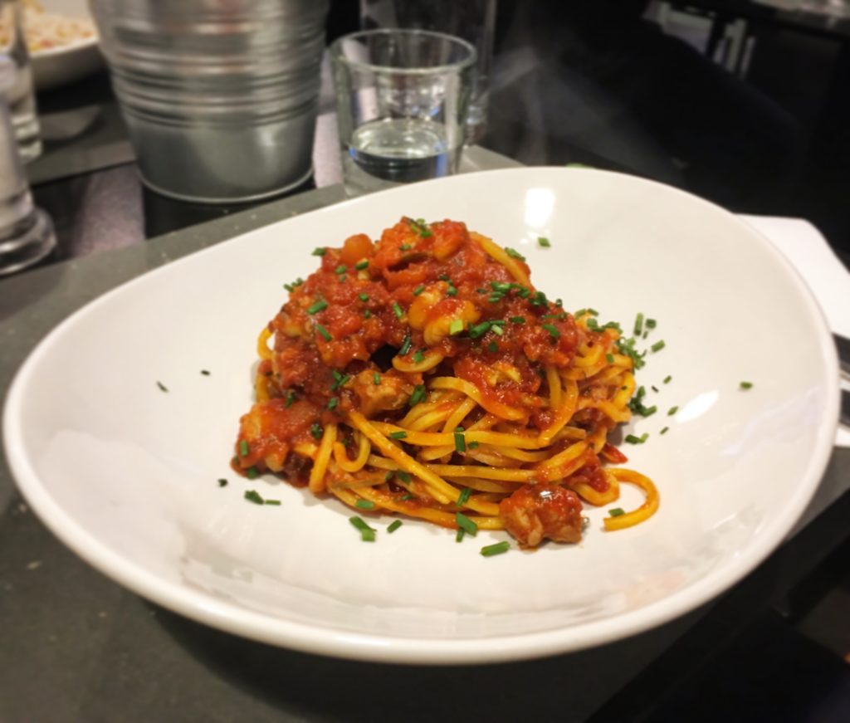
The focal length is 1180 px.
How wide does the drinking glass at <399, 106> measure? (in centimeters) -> 8.2 centimeters
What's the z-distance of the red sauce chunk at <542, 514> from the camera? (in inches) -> 14.3 inches
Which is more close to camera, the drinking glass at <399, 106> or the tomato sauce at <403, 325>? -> the tomato sauce
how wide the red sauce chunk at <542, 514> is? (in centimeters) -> 2.5 centimeters
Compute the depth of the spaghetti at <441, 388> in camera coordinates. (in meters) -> 0.399 meters
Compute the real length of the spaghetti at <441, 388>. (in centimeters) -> 14.1 centimeters
